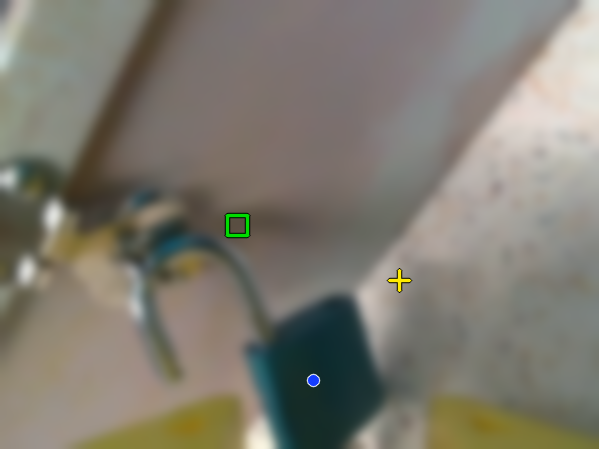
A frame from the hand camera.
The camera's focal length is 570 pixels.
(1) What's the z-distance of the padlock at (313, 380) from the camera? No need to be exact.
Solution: 100 mm
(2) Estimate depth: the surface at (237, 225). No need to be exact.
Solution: 105 mm
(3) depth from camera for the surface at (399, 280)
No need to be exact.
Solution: 124 mm
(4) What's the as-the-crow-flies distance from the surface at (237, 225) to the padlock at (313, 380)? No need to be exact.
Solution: 31 mm
